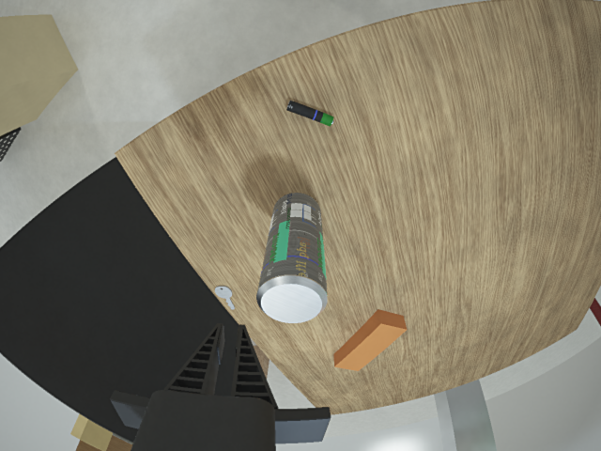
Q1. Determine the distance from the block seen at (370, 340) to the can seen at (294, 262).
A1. 281 mm

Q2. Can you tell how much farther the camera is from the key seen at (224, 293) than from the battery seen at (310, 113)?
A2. 144 mm

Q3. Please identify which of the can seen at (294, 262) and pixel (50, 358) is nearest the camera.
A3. the can seen at (294, 262)

